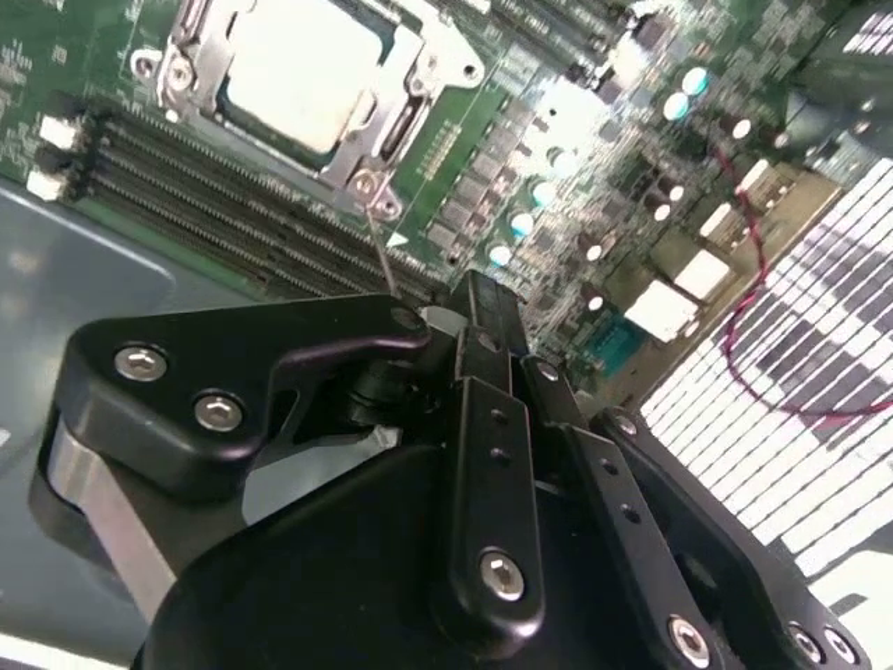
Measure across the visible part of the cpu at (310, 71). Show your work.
True span ≈ 4.2 cm
Endpoints: (239, 27), (356, 100)
Span in pixels = √((356 − 239)² + (100 − 27)²) = 138 px
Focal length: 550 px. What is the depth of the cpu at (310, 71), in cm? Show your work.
Distance = focal length × true span / span in pixels = 550 × 4.2 / 138 = 16.7 cm
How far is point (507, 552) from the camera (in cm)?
6.6
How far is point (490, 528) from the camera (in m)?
0.069
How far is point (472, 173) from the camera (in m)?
0.203
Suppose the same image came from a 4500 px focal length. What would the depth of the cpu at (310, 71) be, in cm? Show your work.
Distance = focal length × true span / span in pixels = 4500 × 4.2 / 138 = 137.0 cm
